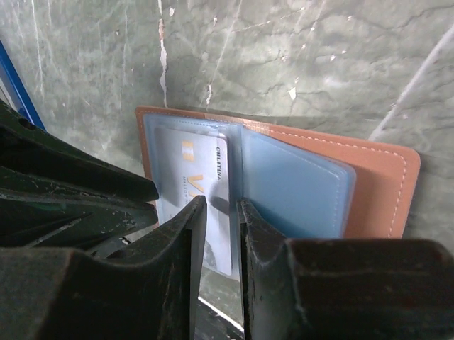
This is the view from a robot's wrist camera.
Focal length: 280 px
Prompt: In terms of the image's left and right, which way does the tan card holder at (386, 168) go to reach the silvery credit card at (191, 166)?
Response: left

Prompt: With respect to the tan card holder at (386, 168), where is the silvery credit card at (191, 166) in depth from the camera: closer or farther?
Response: farther

